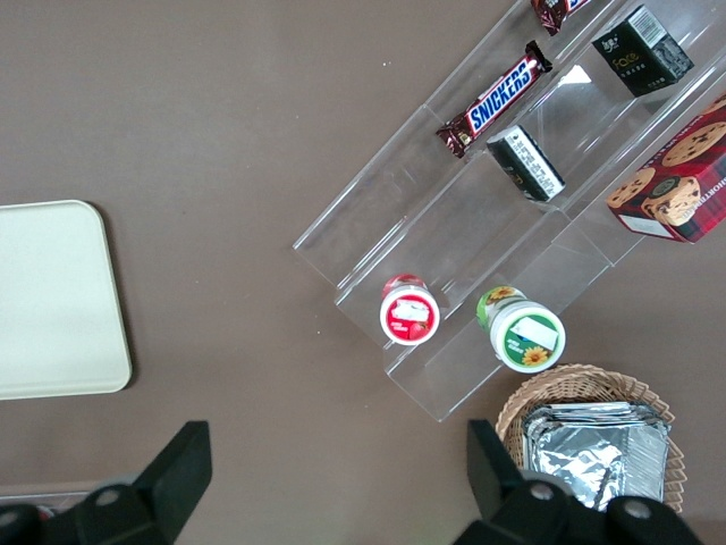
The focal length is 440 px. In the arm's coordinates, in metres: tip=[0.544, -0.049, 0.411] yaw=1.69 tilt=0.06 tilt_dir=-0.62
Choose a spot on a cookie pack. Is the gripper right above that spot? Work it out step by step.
Cookie pack: pixel (672, 199)
Where the gripper would land: (374, 259)
Gap right in the picture: about 0.228 m
Gap up in the picture: about 0.072 m
Picture right, in the arm's axes = (cos(yaw), sin(yaw)) = (cos(1.69), sin(1.69)) = (-0.119, 0.993)
Picture up, in the arm's axes = (-sin(yaw), cos(yaw)) = (-0.993, -0.119)
Move = gap right * picture right + gap up * picture up = 0.228 * (-0.119, 0.993) + 0.072 * (-0.993, -0.119) = (-0.099, 0.218) m
Goal = tip + move = (0.544, -0.049) + (-0.099, 0.218) = (0.445, 0.169) m
Distance to move = sqrt((-0.099)^2 + 0.218^2) = 0.239 m
Lined up (within 0.02 m)? 0.239 >= 0.02, so no
